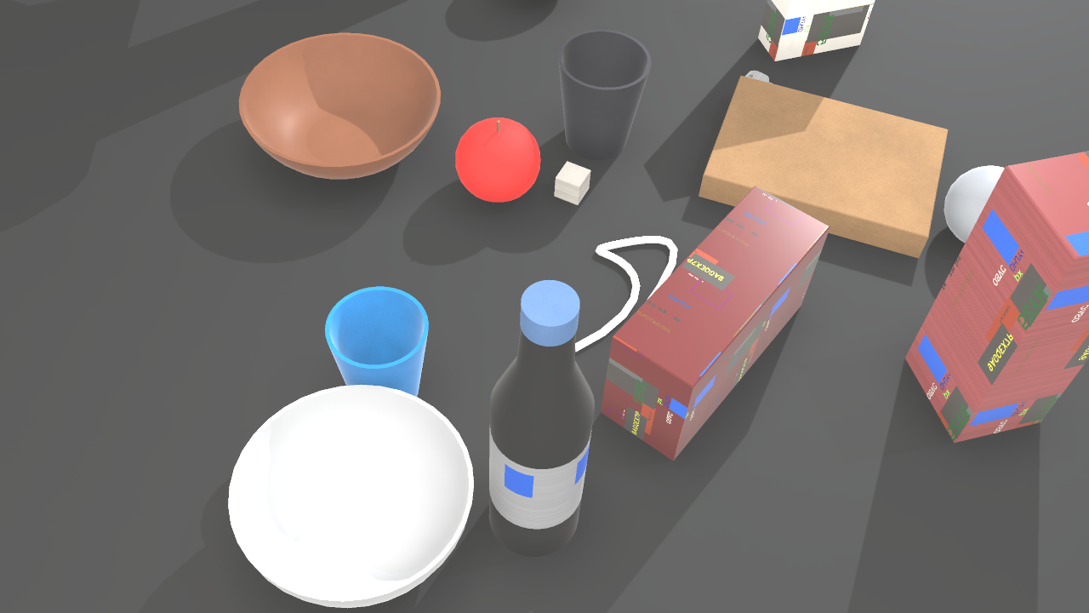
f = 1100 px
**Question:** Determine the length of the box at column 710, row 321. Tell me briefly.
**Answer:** Approximately 7.9 inches.

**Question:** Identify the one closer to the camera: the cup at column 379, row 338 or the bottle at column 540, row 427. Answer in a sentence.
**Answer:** The bottle is nearer.

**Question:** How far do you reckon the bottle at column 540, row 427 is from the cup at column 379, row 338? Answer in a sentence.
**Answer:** I get 8.7 inches.

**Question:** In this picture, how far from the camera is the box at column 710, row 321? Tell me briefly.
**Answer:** Maybe 28.6 inches.

